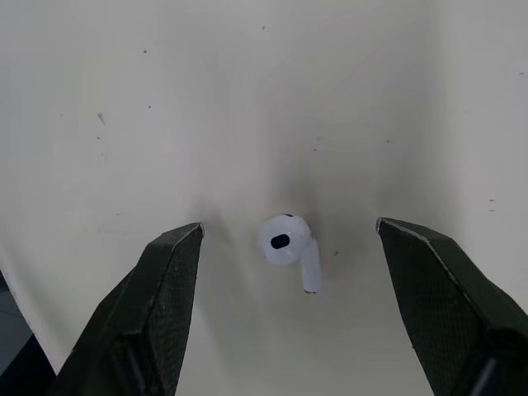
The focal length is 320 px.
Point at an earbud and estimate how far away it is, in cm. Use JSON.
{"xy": [286, 239], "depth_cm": 10.4}
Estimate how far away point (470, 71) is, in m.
0.093
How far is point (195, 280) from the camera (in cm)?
10.2
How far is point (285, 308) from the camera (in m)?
0.112
